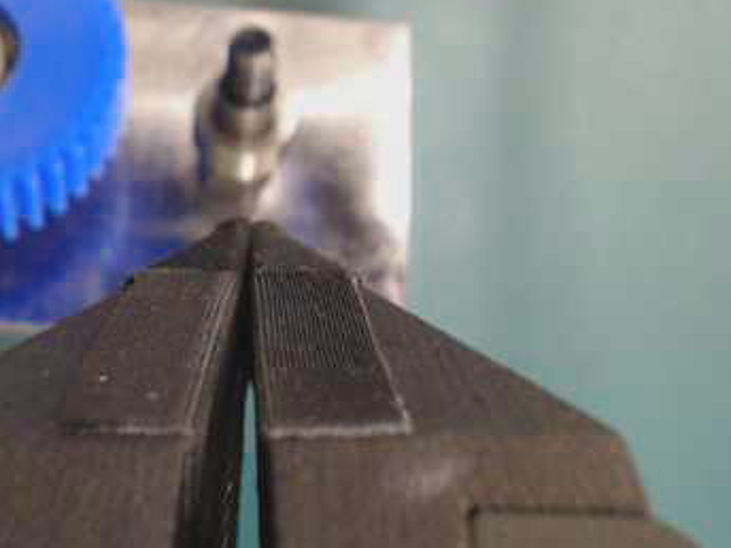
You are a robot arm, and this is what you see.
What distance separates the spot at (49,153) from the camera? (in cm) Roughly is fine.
28 centimeters

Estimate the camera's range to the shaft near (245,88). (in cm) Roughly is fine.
29 centimeters

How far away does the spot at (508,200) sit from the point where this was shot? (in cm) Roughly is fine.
37 centimeters

